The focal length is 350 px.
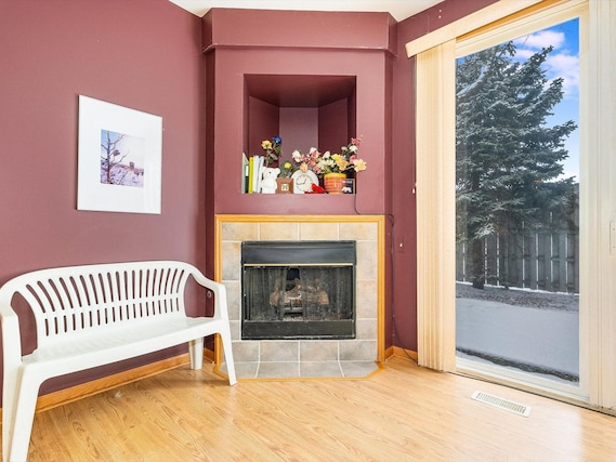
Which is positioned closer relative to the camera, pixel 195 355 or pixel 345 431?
pixel 345 431

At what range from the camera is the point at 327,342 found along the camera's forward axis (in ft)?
8.57

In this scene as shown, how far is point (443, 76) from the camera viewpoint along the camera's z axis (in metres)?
2.46

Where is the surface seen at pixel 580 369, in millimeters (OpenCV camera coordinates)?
(1628, 828, 2111)

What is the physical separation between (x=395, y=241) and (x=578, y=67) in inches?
62.3

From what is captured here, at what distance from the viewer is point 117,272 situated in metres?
2.18

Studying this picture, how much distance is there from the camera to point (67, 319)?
1897 millimetres

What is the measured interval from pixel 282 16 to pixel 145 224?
5.97ft

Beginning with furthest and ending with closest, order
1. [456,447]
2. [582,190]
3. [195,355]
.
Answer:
[195,355]
[582,190]
[456,447]

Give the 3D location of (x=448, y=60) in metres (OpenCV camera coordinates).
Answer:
(0.98, -1.19, 2.44)

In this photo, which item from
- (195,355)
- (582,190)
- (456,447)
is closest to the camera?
(456,447)

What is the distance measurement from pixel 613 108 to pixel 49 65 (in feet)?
10.4

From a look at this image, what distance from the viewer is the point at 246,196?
8.63ft

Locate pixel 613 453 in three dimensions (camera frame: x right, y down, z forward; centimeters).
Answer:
(137, 101, 160)

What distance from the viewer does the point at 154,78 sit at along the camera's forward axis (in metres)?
2.46

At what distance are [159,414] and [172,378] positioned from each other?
0.50m

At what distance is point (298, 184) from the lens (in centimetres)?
273

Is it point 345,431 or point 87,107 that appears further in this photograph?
point 87,107

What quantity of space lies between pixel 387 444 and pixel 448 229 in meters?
1.45

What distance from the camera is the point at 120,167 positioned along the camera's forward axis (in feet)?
7.47

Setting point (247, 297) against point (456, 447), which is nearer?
point (456, 447)

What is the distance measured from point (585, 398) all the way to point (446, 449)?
1083 mm

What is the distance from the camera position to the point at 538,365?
2299mm
